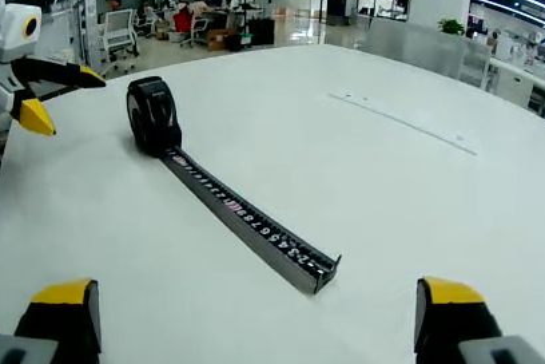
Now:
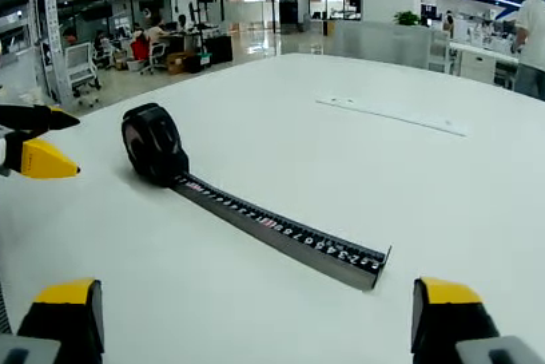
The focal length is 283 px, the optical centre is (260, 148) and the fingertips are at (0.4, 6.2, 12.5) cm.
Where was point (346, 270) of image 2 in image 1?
[293, 270]
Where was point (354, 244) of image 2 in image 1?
[308, 244]
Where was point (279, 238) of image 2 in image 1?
[240, 224]
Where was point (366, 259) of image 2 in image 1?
[313, 262]
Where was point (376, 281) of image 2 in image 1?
[318, 287]
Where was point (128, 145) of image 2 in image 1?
[130, 113]
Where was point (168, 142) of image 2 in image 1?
[162, 116]
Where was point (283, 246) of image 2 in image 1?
[242, 233]
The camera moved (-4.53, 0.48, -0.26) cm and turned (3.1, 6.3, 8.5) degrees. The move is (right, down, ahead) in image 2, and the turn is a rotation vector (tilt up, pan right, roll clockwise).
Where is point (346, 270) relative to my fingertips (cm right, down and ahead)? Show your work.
Match in image 1: (293, 270)
Lens distortion: large, but it mostly cancels out here
Corrected for the turn = (293, 270) rotated by (-3.1, -6.3, -8.5) degrees = (281, 283)
Parallax in x = 281 − 346 = -65 px
Pixels from centre = 281 − 260 = 21 px
Depth = (focal length × move right − pixels from centre × move ahead) ÷ parallax = (283 × (-4.53) − 21 × (-0.26)) ÷ (-65) = (-1281.99 − (-5.46)) ÷ (-65) = -1276.53 ÷ (-65) = 19.6 cm
Right of the camera ≈ 6.5 cm
Down from the camera ≈ 9.3 cm
Offset = (right, down, depth) − fingertips = (6.5, 9.3, 19.6) − (0.4, 6.2, 12.5) = (6.1, 3.1, 7.1) cm
Between the fingers? no
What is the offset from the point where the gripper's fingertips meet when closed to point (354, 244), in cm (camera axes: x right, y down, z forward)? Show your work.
Match in image 1: (308, 244)
Lens distortion: too large to triangulate
Depth ≈ 19.6 cm
Right of the camera ≈ 7.0 cm
Down from the camera ≈ 7.1 cm
Offset = (right, down, depth) − fingertips = (7.0, 7.1, 19.6) − (0.4, 6.2, 12.5) = (6.6, 0.9, 7.1) cm
Between the fingers? no
